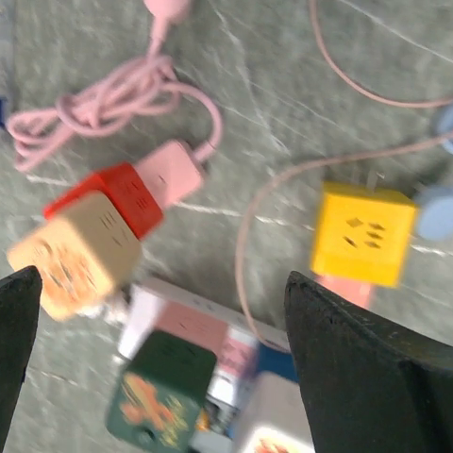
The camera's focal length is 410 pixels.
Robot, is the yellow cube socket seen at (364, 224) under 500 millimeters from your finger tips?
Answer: Yes.
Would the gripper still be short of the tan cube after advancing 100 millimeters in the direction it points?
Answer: No.
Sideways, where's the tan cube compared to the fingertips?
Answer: 51 millimeters left.
